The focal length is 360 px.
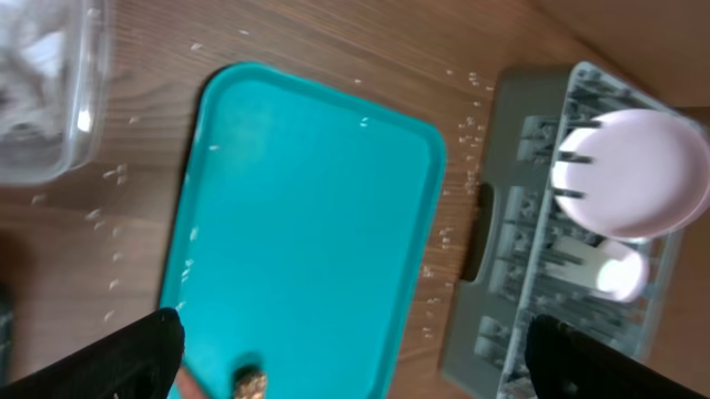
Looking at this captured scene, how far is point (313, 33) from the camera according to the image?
1.203ft

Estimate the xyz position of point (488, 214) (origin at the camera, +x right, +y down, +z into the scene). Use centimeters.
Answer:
(19.3, 2.0, 52.6)

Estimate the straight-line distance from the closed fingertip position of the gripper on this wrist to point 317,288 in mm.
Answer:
342

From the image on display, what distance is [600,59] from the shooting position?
2.074 feet

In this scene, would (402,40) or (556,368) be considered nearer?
(556,368)

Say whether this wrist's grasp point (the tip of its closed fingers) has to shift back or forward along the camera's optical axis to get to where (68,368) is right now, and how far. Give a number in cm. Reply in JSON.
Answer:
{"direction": "back", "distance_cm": 3.4}

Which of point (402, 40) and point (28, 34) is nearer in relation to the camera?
point (28, 34)

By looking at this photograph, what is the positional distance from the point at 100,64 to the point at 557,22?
0.61 meters

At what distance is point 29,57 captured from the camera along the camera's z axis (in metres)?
0.23

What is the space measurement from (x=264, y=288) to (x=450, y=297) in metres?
0.30

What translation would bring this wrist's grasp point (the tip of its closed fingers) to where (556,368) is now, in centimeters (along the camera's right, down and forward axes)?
(4.7, 0.5, -1.3)

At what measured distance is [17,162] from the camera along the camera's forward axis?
0.27 m

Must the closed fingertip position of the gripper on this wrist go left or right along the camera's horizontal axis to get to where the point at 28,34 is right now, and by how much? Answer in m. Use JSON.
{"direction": "left", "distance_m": 0.201}

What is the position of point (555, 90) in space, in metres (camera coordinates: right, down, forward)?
(0.252, -0.140, 0.453)

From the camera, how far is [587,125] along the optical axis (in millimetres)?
525

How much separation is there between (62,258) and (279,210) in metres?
0.19

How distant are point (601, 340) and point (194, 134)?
32.49 inches

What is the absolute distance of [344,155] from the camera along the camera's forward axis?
0.41 m

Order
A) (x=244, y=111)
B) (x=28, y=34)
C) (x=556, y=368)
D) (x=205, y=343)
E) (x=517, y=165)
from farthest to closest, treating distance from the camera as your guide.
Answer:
(x=517, y=165) → (x=205, y=343) → (x=244, y=111) → (x=28, y=34) → (x=556, y=368)

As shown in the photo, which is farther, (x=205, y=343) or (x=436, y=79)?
(x=436, y=79)

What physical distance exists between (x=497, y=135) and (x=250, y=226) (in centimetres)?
36.3

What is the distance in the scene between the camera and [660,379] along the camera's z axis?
0.06 m

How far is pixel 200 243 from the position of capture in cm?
34.7

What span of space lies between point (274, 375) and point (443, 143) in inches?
13.70

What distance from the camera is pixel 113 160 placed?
0.30 meters

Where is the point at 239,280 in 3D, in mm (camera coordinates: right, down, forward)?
(-122, 84, 374)

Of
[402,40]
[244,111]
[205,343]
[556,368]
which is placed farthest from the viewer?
[402,40]
